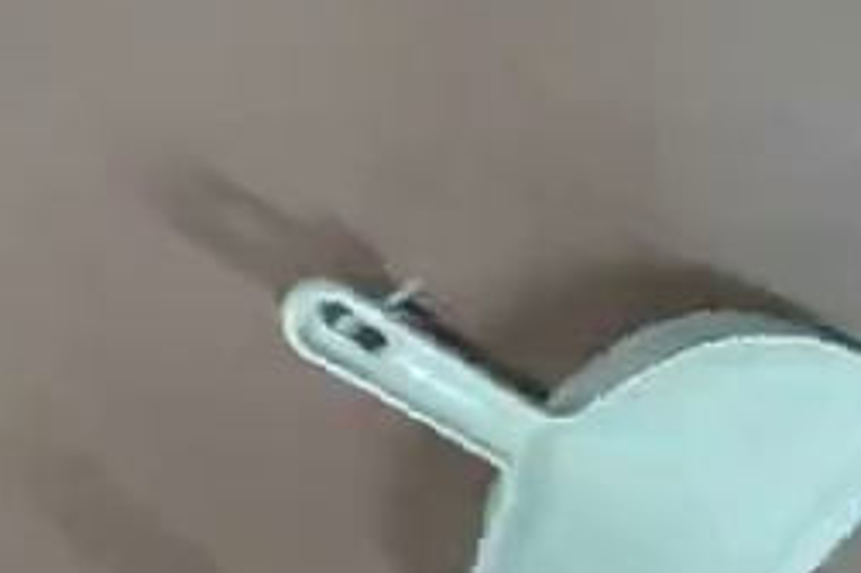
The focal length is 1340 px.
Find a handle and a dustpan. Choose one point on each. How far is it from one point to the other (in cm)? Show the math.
Handle: at (337, 331), depth ≈ 54.3 cm
Dustpan: at (704, 468), depth ≈ 59.6 cm
Offset in the image plane ≈ 17.6 cm
Depth offset = 59.6 - 54.3 = 5.3 cm
Distance = √(offset in the image plane² + depth offset²) = √(17.6² + 5.3²) = 18.4 cm
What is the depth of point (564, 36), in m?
0.55
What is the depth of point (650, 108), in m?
0.56
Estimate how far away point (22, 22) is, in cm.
55.9
